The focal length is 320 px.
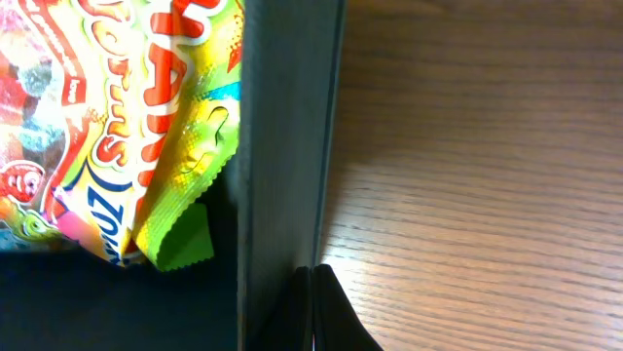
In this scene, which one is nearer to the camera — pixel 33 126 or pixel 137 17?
pixel 137 17

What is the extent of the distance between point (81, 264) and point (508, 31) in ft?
0.632

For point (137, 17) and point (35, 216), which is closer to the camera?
point (137, 17)

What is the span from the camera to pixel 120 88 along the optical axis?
10.9 centimetres

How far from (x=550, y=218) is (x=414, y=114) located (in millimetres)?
66

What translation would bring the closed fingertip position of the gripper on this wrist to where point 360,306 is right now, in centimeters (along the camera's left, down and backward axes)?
(-2.5, 2.7, -5.2)

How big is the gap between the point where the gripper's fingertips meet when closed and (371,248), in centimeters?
5.1

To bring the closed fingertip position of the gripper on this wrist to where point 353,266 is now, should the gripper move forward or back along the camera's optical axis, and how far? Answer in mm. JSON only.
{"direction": "forward", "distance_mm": 47}

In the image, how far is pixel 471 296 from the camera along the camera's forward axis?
136 millimetres

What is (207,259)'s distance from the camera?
144 mm

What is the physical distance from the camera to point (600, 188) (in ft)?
0.372

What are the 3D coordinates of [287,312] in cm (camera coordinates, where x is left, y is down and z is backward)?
(0.5, 3.0, -6.8)

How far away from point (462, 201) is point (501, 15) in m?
0.066

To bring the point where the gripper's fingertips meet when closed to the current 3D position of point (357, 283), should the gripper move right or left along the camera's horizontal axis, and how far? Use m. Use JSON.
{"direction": "right", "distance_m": 0.023}

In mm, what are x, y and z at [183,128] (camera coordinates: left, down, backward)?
(44, -16, -110)

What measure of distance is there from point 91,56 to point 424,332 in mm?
178

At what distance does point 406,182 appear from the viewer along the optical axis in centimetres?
12.6

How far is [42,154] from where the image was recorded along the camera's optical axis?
0.124m

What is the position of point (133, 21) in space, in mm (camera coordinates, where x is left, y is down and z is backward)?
(56, -49, -100)

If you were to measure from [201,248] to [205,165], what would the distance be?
0.040 meters

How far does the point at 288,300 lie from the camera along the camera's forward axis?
0.239 feet

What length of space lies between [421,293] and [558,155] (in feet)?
0.251

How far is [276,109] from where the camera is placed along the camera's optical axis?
67 mm

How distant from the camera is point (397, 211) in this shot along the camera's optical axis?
13.0 centimetres
